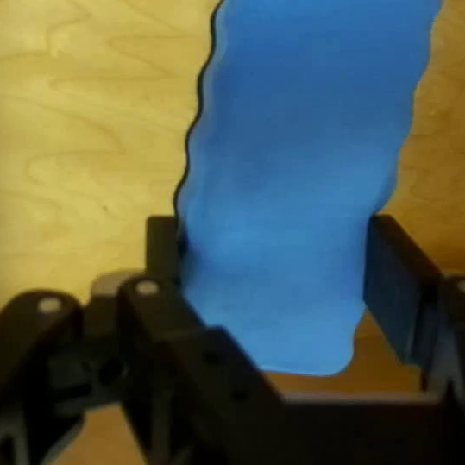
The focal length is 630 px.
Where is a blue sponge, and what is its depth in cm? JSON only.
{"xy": [329, 9], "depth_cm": 15.1}
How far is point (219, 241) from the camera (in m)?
0.157
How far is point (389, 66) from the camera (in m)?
0.156
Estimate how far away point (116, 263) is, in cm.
28.7
